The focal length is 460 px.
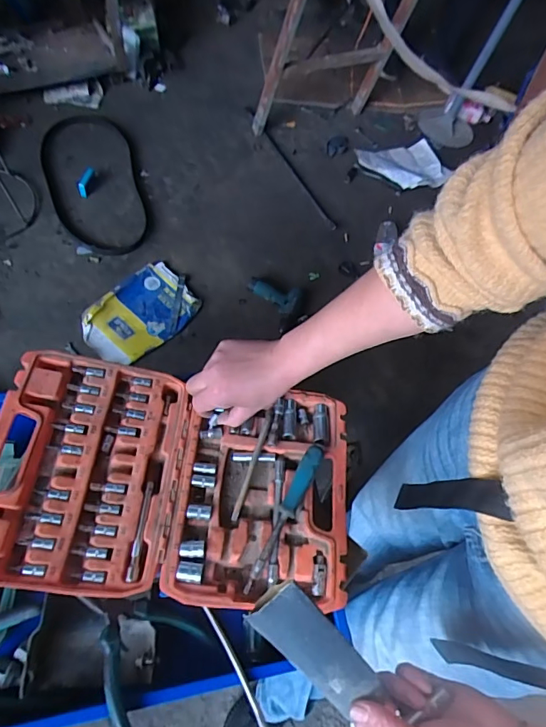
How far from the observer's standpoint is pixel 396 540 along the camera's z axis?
75.1cm

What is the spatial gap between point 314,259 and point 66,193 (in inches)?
31.82

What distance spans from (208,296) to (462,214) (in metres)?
1.14

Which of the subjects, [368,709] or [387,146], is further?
[387,146]

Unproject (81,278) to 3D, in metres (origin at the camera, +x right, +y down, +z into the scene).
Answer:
(-0.547, -0.242, 1.304)

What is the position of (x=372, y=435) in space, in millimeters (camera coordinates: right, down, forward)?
(284, 207, 1308)

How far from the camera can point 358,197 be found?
1.76 meters

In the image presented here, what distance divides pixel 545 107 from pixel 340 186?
1553 millimetres

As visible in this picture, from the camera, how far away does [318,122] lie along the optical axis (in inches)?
70.76

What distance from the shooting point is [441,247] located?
361 millimetres

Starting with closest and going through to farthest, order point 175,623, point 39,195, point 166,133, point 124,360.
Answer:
point 175,623 < point 124,360 < point 39,195 < point 166,133

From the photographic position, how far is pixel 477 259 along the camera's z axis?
328 mm

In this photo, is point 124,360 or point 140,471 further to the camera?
point 124,360

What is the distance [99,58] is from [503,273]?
1.62 metres

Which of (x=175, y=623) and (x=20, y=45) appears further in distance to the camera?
(x=20, y=45)

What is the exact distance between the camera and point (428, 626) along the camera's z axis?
56.1 cm

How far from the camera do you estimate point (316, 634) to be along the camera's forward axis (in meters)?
0.37

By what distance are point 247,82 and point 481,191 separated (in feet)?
5.37

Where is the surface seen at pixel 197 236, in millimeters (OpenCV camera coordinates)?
(-240, -405, 1454)

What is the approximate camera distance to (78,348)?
1270 millimetres

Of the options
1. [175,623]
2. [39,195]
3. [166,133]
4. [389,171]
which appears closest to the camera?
[175,623]

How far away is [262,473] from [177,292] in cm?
95.3

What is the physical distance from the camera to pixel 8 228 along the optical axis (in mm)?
1313
